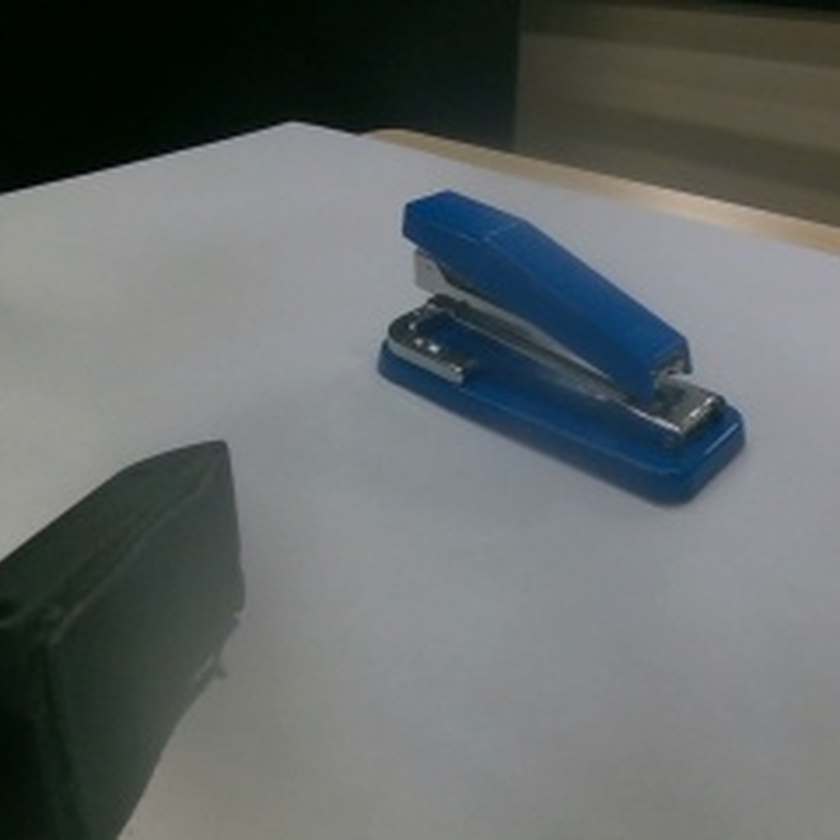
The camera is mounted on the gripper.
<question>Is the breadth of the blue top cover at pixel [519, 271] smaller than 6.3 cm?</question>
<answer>Yes.</answer>
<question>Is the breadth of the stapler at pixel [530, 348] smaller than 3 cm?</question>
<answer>No.</answer>
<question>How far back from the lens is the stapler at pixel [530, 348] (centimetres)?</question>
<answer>25.6 cm.</answer>
